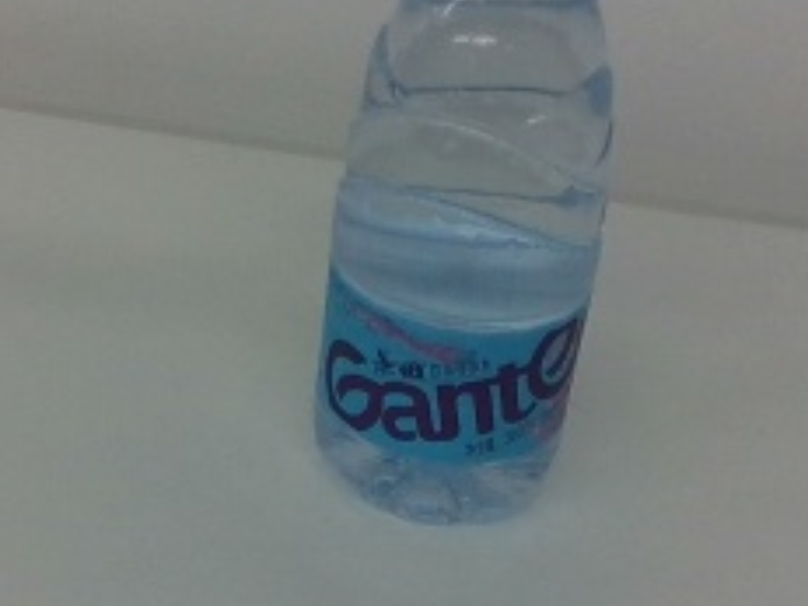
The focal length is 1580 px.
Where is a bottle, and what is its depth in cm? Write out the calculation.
Position in the image: (470, 208)
Edge pixels: (349, 153), (603, 185)
Size in the image = sqrt((603 - 349)^2 + (185 - 153)^2) = 256 px
Physical size: about 5.7 cm
Depth = focal length * physical size / size in the image = 1580 * 5.7 / 256 = 35.2 cm
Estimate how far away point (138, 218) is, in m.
0.524
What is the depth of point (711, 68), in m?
0.592
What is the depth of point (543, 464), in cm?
39.3
